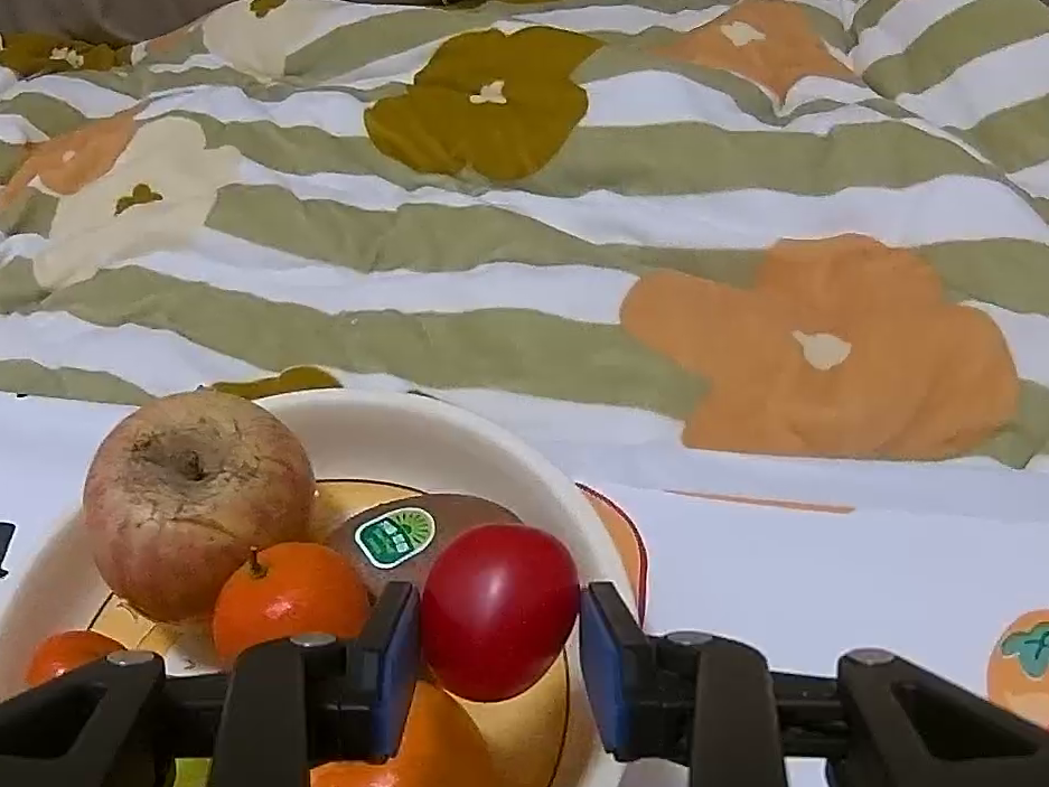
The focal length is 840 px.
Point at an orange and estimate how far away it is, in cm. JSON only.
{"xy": [283, 592], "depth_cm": 18.6}
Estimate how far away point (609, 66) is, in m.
0.766
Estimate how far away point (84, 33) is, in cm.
133.1
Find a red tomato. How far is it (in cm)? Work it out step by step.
Position in the image: (500, 597)
Edge pixels: (500, 524), (500, 700)
Apparent size = 700 - 524 = 176 px
Actual size ≈ 3.2 cm
Distance from the camera = focal length * actual size / apparent size = 840 * 3.2 / 176 = 15.3 cm
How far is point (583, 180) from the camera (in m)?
0.721
